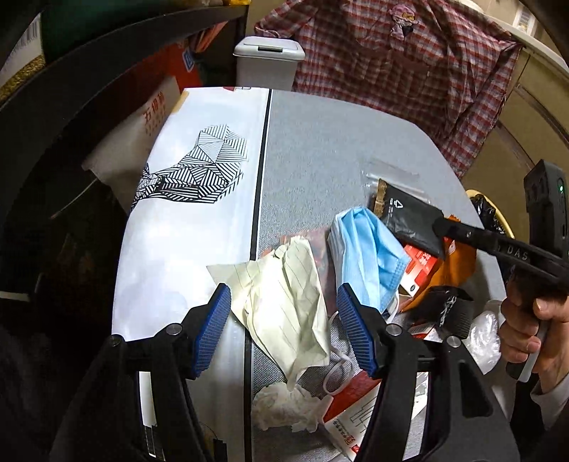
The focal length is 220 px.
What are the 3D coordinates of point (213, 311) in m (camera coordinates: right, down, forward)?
(-0.032, 0.037, 0.091)

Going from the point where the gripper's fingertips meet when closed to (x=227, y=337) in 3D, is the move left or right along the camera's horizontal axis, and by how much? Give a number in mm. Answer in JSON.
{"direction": "left", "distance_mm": 39}

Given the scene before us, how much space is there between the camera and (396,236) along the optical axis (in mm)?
174

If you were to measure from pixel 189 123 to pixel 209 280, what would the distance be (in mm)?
201

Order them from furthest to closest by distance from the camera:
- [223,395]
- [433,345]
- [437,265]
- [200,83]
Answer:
[200,83] → [437,265] → [223,395] → [433,345]

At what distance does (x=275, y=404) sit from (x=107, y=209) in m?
0.271

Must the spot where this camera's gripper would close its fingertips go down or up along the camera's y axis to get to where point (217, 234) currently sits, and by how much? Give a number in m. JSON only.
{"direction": "up", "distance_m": 0.032}

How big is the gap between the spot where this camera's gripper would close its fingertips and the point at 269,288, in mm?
13

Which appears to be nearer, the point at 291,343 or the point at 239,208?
the point at 291,343

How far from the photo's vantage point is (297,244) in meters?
0.148

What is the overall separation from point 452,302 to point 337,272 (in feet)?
0.301

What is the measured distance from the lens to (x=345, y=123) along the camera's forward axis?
1.001 ft

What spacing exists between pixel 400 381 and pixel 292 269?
0.334 feet

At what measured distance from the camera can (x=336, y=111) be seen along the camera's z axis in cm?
32.3

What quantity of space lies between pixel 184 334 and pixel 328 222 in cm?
15.9

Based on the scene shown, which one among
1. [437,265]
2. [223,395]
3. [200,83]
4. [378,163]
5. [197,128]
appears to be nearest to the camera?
[223,395]

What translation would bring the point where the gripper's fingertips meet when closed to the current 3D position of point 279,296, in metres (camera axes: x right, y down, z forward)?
(-0.004, 0.008, 0.008)

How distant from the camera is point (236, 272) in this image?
0.457ft

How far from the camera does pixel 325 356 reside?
111 mm

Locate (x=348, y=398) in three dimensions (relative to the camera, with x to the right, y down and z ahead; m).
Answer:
(0.040, 0.106, 0.104)

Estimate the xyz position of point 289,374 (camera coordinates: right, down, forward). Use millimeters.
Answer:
(3, 97, 125)

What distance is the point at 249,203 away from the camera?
193 millimetres

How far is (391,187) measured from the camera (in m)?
0.208

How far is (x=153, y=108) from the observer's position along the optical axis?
0.751ft

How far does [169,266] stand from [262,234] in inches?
3.16

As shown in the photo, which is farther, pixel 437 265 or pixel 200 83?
pixel 200 83

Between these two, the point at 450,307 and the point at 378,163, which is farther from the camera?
the point at 378,163
